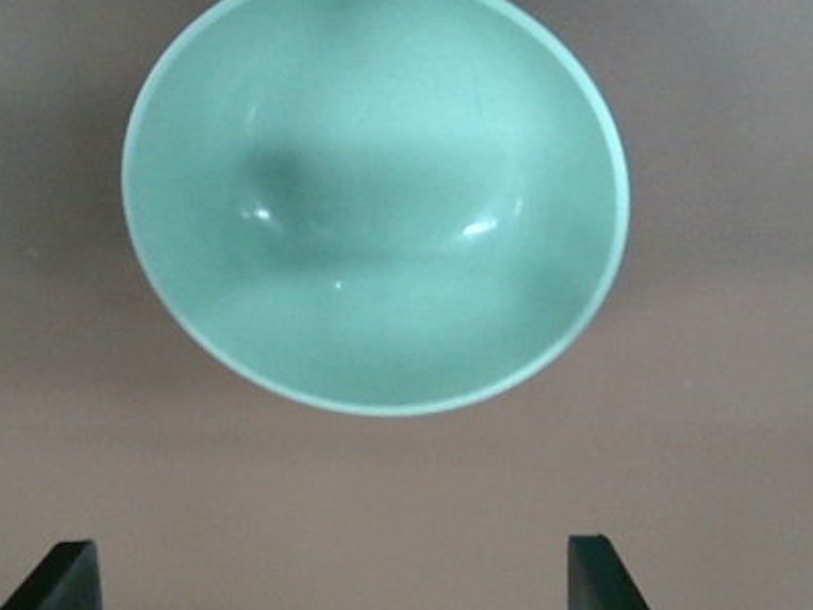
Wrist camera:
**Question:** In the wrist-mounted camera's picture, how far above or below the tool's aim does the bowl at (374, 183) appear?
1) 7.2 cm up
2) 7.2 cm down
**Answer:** 1

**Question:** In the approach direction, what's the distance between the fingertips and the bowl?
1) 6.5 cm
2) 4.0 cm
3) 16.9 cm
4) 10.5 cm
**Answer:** 4

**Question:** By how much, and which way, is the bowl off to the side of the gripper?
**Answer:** 0.7 cm right

